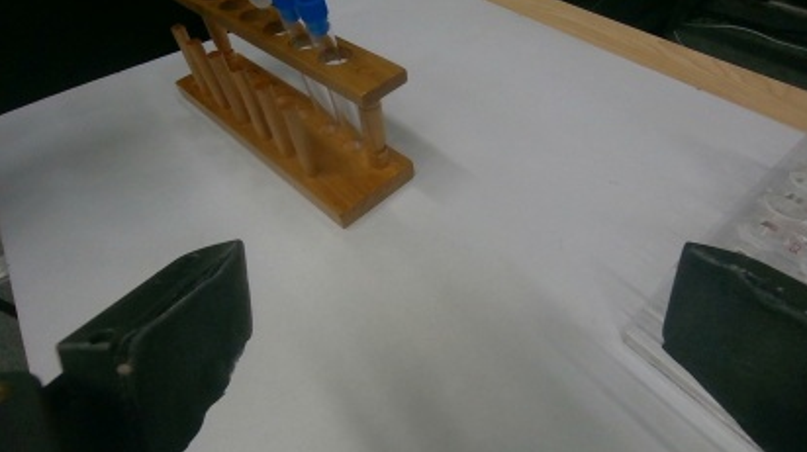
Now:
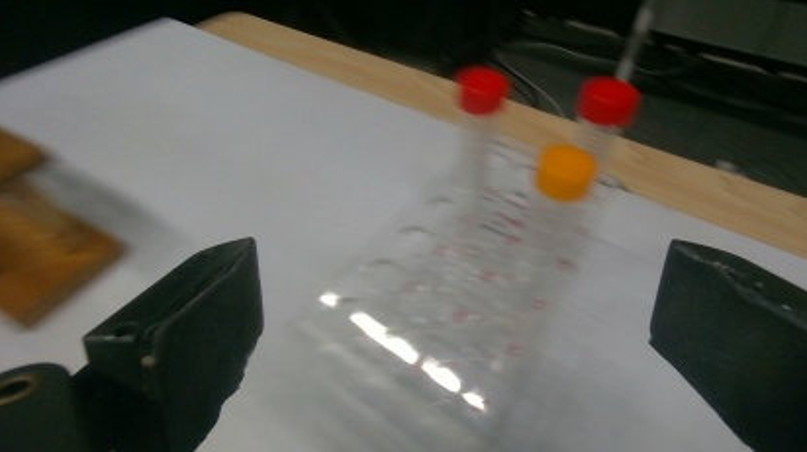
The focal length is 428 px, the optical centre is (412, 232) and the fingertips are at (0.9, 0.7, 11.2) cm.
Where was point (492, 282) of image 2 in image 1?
out of view
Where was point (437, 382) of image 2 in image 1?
out of view
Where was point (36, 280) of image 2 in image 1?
[354, 185]
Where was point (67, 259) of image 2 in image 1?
[373, 171]
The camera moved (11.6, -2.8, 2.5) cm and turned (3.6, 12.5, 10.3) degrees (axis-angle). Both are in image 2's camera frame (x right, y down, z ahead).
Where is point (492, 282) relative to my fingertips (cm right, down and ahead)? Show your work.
Match in image 1: out of view, so can't triangulate
Estimated depth ~ 17.9 cm
Right of the camera = (x - centre x) * depth / focal length = (492 - 412) * 17.9 / 428 = 3.3 cm
Down from the camera = (y - centre y) * depth / focal length = (282 - 232) * 17.9 / 428 = 2.1 cm
Offset = (right, down, depth) - fingertips = (3.3, 2.1, 17.9) - (0.9, 0.7, 11.2) = (2.4, 1.4, 6.7) cm
Is that point where the fingertips would close? no
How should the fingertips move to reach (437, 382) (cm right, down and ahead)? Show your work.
Match in image 1: out of view, so can't triangulate
Estimated depth ~ 14.9 cm
Right of the camera = (x - centre x) * depth / focal length = (437 - 412) * 14.9 / 428 = 0.9 cm
Down from the camera = (y - centre y) * depth / focal length = (382 - 232) * 14.9 / 428 = 5.2 cm
Offset = (right, down, depth) - fingertips = (0.9, 5.2, 14.9) - (0.9, 0.7, 11.2) = (0.0, 4.5, 3.7) cm
Is that point where the fingertips would close? no
